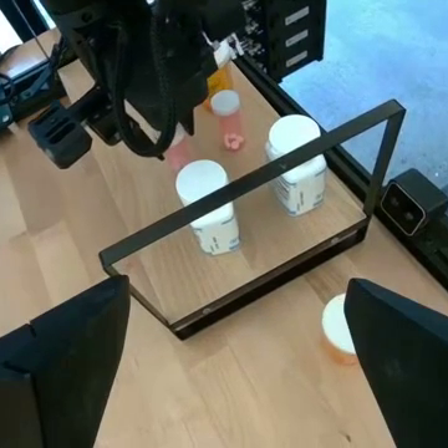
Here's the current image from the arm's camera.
**Question:** If detections are sorted by top-left-origin y in descending order, which comes first, the white cap seen at (294, 131) or the pale round cap seen at (332, 321)?
**Answer:** the pale round cap

**Question:** If this photo were rotated 180 degrees, would the pale round cap seen at (332, 321) end up right of centre?
**Answer:** no

**Question:** Plotting raw top-origin pixel (x, y) centers on a standard y-up chart, which point sits nearer the chart's top, the white bottle seen at (300, 186) or the pale round cap seen at (332, 321)?
**Answer:** the pale round cap

